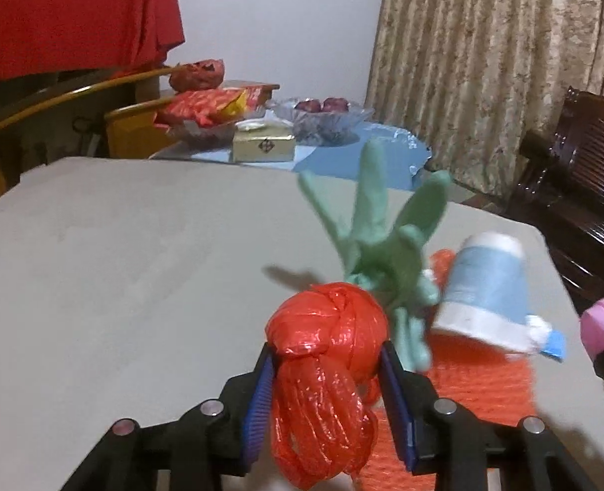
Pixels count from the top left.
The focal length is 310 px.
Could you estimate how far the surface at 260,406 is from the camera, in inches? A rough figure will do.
3 in.
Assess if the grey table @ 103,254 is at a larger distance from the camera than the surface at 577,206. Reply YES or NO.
NO.
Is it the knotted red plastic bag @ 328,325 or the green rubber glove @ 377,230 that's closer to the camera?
The knotted red plastic bag.
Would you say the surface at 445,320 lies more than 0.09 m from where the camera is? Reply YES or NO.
YES.
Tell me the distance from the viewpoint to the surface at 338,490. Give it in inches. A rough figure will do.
6 in.
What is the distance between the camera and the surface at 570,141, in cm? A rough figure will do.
112 cm.
